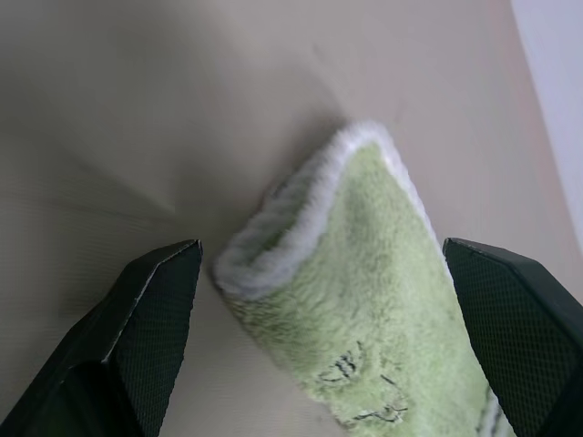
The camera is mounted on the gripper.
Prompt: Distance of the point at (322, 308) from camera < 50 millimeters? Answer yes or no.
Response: No

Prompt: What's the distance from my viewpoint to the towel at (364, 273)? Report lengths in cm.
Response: 13.0 centimeters

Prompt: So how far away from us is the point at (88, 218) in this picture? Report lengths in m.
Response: 0.085 meters

